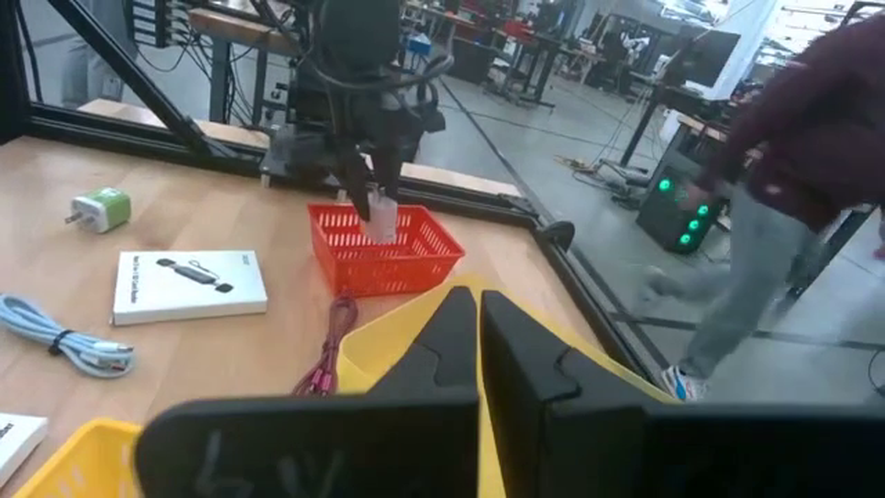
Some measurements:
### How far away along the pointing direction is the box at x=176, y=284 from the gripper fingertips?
Close to 264 mm.

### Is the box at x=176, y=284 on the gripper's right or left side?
Should be left.

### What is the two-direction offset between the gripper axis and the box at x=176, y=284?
Move 245 mm left and 114 mm down.

